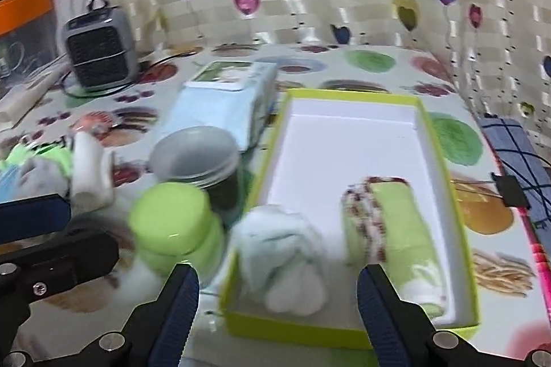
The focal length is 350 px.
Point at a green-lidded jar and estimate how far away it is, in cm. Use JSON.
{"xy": [174, 224], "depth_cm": 20.3}
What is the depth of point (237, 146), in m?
0.263
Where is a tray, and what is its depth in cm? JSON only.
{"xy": [335, 139], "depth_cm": 36.3}
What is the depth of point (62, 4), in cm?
68.4
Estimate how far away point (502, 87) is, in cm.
63.5
